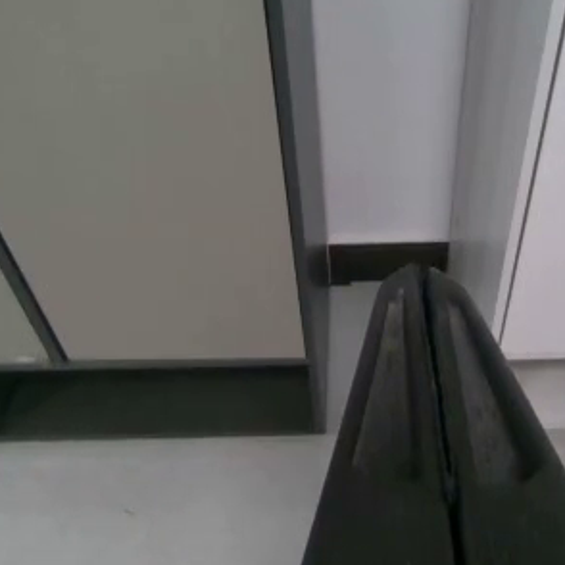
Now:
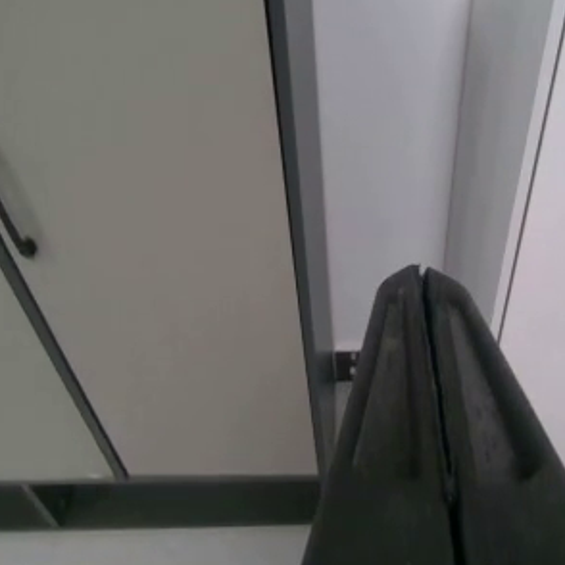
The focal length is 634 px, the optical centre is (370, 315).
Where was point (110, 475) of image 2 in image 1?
[45, 359]
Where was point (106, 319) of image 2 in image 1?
[11, 91]
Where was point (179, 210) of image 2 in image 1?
out of view
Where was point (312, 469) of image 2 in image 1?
[299, 352]
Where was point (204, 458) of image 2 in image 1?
[163, 333]
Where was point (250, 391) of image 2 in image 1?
[216, 222]
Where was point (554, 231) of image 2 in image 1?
out of view
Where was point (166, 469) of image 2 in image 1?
[116, 351]
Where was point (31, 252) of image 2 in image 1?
out of view
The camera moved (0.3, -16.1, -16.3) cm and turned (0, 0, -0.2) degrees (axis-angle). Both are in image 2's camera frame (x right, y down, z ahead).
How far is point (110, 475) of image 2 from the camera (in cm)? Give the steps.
In image 1: (45, 359)
Lens distortion: small
Corrected for the turn = (45, 359) rotated by (0, 0, 0.2) degrees = (45, 358)
Disparity in y = 358 - 475 = -117 px
Pixels from centre = 358 - 315 = 43 px
Depth = (focal length * move down - pixels from centre * move ahead) / disparity = (634 * (-16.1) - 43 * (-16.3)) / (-117) = (-10207.4 - (-700.9)) / (-117) = -9506.5 / (-117) = 81.3 cm
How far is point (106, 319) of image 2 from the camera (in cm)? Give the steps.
In image 1: (11, 91)
Lens distortion: small
Corrected for the turn = (11, 91) rotated by (0, 0, 0.2) degrees = (12, 90)
Disparity in y = 90 - 319 = -229 px
Pixels from centre = 90 - 315 = -225 px
Depth = (focal length * move down - pixels from centre * move ahead) / disparity = (634 * (-16.1) - (-225) * (-16.3)) / (-229) = (-10207.4 - 3667.5) / (-229) = -13874.9 / (-229) = 60.6 cm
